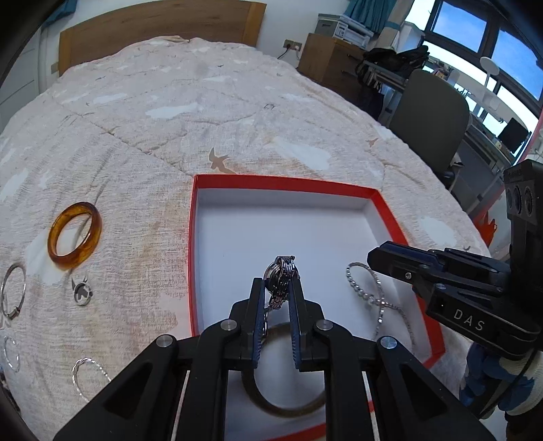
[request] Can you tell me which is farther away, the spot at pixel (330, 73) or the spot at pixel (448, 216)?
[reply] The spot at pixel (330, 73).
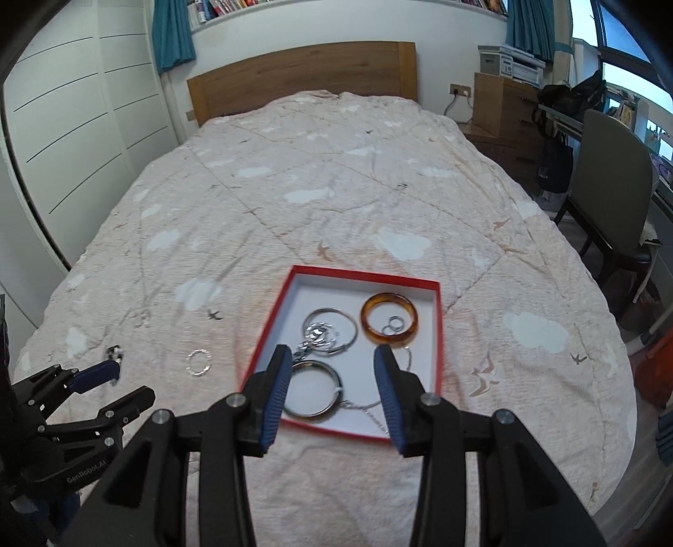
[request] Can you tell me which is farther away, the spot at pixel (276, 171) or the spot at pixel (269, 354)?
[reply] The spot at pixel (276, 171).
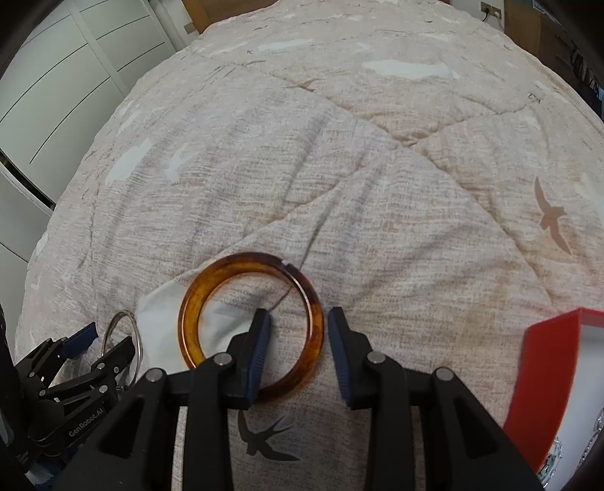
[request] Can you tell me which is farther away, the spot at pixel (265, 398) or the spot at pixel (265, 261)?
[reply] The spot at pixel (265, 261).
